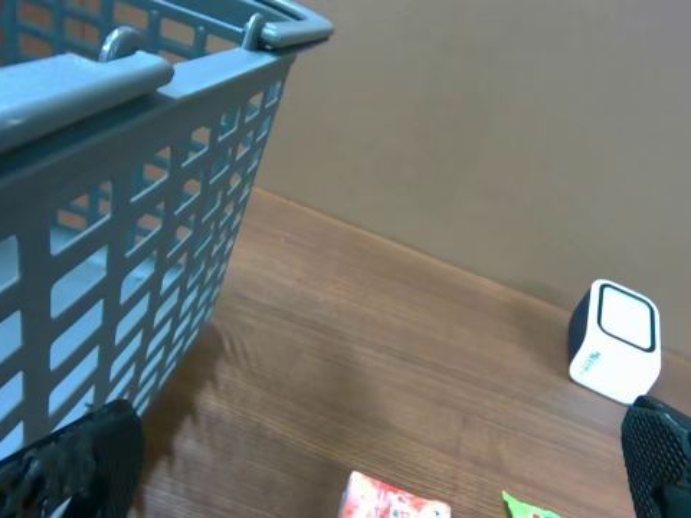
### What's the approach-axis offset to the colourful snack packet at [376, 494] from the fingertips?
14.3cm

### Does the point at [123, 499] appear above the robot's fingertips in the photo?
no

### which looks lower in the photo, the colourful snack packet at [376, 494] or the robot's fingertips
the colourful snack packet at [376, 494]

